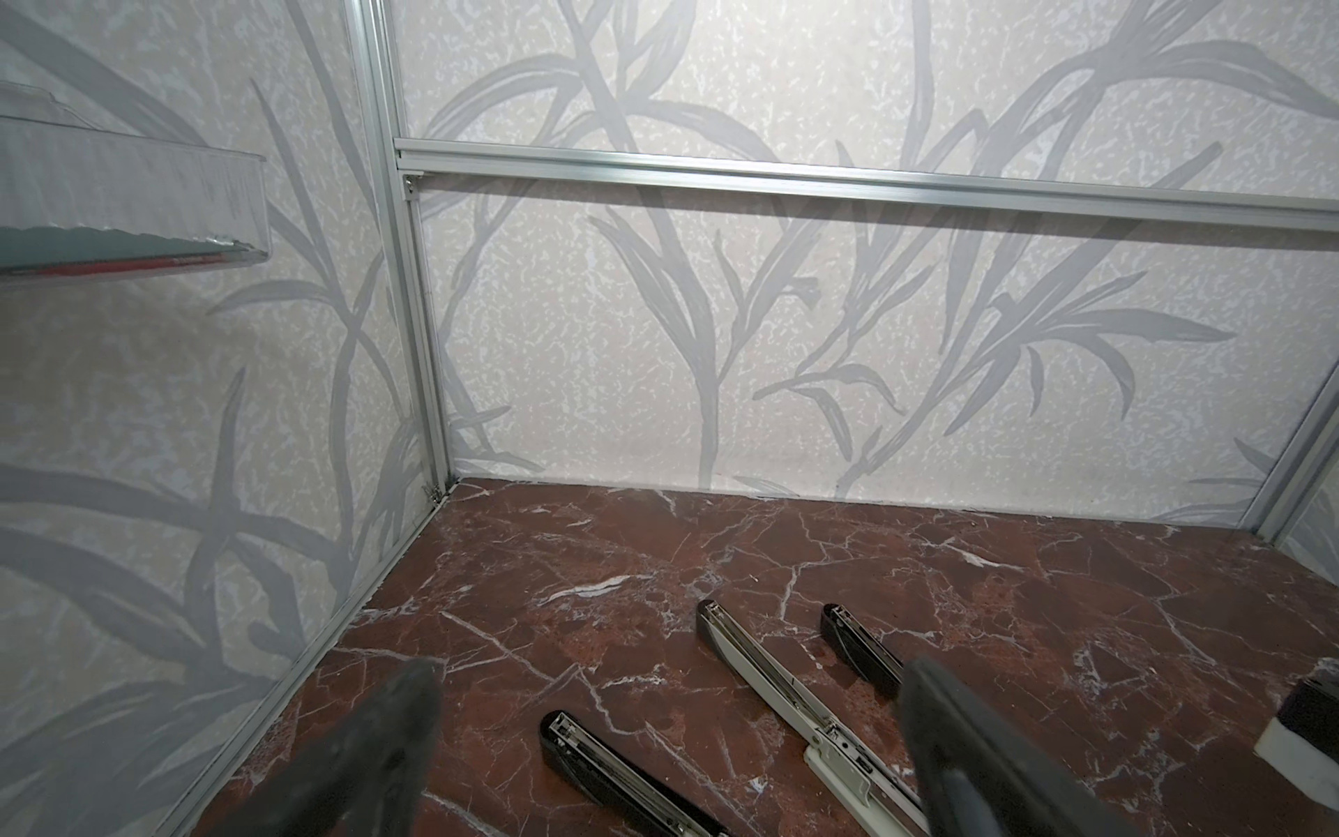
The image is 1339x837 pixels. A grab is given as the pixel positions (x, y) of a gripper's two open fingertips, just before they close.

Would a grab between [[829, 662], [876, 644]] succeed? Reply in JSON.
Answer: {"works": true}

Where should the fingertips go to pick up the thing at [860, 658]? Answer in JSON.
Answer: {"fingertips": [[812, 626], [894, 687]]}

